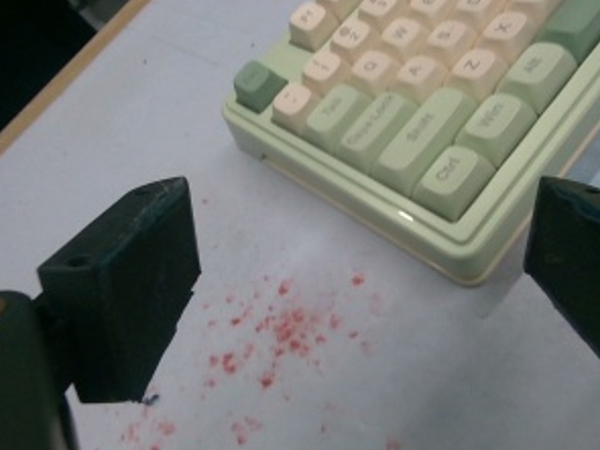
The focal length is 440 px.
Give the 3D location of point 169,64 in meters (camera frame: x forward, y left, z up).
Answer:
(0.324, 0.091, 0.114)

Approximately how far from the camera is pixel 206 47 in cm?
31.0

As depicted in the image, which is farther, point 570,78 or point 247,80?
point 247,80

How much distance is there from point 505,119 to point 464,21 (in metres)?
0.054

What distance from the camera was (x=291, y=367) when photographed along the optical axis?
0.531 ft

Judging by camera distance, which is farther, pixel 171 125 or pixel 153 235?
pixel 171 125

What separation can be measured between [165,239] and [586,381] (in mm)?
117

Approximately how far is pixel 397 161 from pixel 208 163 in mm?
130

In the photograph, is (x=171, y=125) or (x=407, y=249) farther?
(x=171, y=125)

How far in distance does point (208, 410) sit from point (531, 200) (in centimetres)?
13.9

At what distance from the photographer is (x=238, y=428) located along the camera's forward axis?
16.0 centimetres

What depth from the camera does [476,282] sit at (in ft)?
0.461

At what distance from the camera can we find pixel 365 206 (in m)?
0.158

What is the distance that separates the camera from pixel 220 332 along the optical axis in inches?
7.30

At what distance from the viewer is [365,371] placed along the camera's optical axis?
0.148 metres

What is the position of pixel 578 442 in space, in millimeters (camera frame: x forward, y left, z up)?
(110, -74, -58)

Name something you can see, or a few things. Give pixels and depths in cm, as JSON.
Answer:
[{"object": "keyboard", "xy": [438, 80], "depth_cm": 15.9}]

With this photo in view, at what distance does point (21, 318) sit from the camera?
0.069 meters
